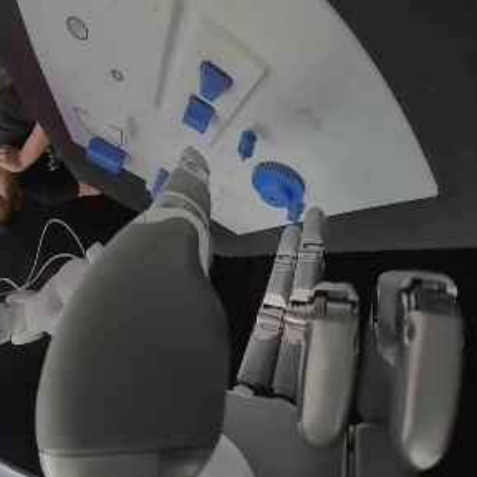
Quick check: the gear wider than 0.019 m? Return a boolean.
true
The gear length (metres)?
Around 0.066 m, longest side.
Tell me the distance from the viewpoint to the gear. Report lengths in metres.
It's roughly 0.227 m from the lens.
